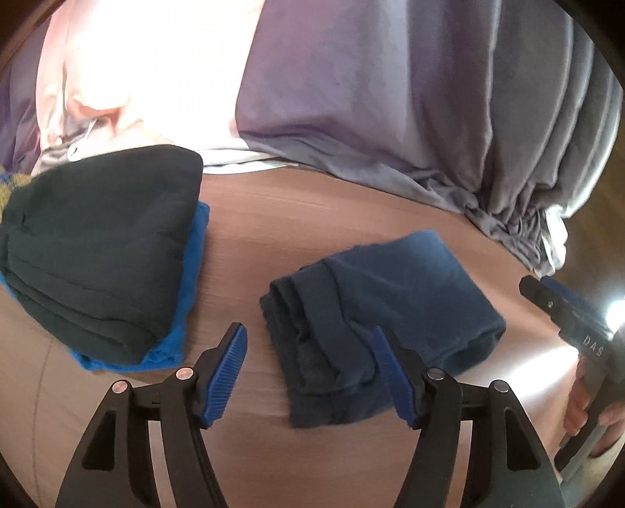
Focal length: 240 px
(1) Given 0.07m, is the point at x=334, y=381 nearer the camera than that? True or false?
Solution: false
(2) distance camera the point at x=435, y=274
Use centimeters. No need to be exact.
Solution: 24
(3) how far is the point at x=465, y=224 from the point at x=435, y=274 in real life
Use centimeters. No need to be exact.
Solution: 30
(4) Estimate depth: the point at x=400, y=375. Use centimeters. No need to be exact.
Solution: 7
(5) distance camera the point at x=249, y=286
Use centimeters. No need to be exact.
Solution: 24
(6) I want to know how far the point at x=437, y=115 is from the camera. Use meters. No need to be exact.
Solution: 0.33
